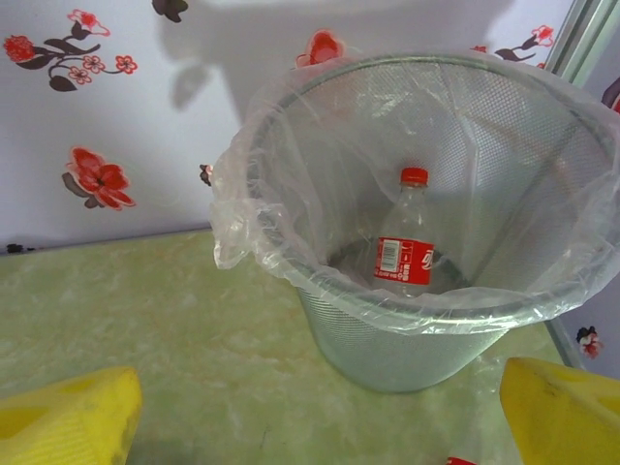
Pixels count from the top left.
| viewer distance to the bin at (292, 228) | 0.25 m |
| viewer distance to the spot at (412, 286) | 0.40 m |
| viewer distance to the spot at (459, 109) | 0.36 m |
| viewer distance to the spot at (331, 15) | 0.38 m |
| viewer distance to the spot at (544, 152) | 0.32 m |
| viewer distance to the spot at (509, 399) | 0.09 m |
